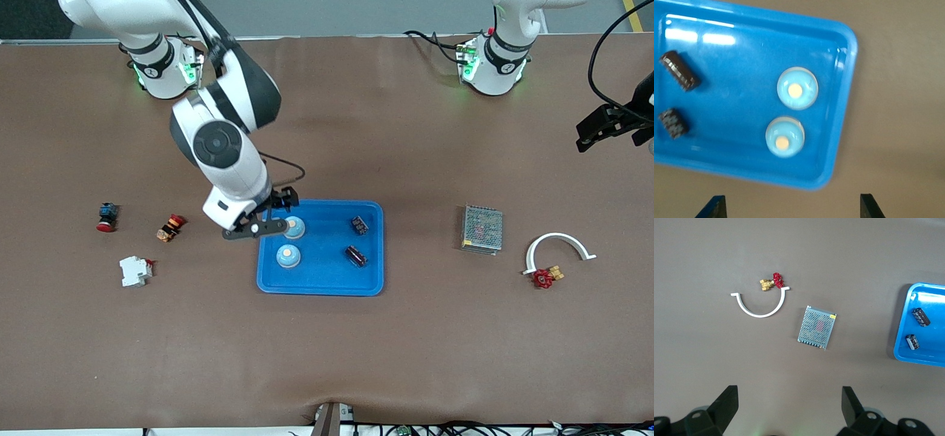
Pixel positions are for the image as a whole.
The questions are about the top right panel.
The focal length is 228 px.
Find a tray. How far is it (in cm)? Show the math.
Position in the image: (842, 92)
Endpoints: (720, 174), (748, 7)
Span in pixels = √((748 − 720)² + (174 − 7)²) = 169 px
Real span ≈ 26.6 cm
Distance from the camera = focal length × real span ÷ span in pixels = 228 × 26.6 ÷ 169 = 35.9 cm
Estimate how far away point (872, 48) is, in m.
0.353
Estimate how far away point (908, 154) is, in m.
0.387
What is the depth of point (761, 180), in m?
0.378
